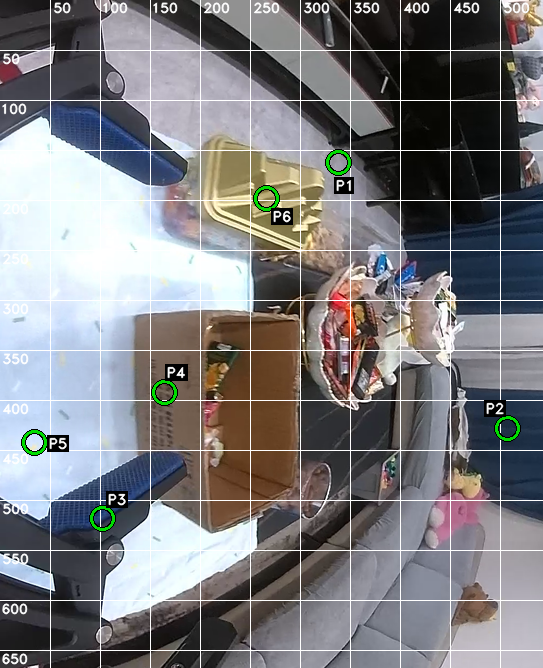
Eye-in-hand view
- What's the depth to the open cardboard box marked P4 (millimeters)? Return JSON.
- {"answer_mm": 339}
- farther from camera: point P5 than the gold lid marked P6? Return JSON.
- {"answer": false}
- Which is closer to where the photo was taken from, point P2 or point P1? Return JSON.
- {"answer": "point P1"}
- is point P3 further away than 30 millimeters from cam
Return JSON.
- {"answer": true}
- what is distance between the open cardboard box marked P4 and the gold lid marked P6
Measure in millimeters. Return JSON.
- {"answer_mm": 256}
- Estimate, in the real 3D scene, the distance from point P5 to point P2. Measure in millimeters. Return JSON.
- {"answer_mm": 2808}
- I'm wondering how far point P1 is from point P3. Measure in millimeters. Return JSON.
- {"answer_mm": 1951}
